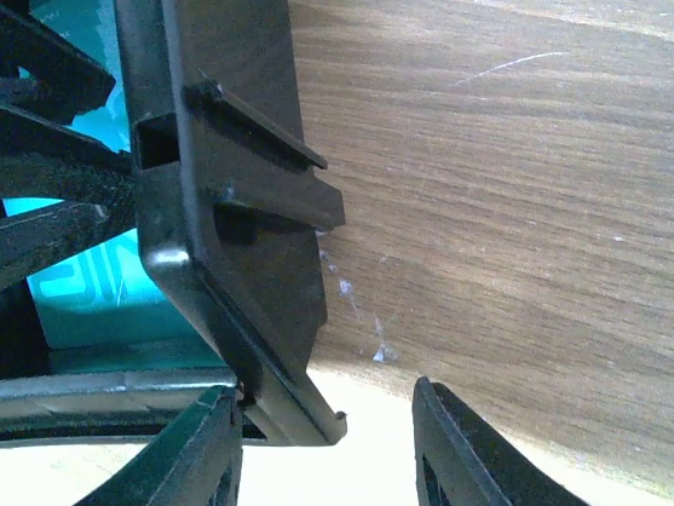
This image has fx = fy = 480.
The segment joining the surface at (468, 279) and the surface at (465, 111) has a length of 0.045 m.
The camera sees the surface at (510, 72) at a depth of 0.125 m.
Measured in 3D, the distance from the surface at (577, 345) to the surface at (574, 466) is 0.029 m.
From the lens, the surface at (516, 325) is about 0.122 m away.
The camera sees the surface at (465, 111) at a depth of 0.128 m.
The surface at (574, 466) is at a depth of 0.116 m.
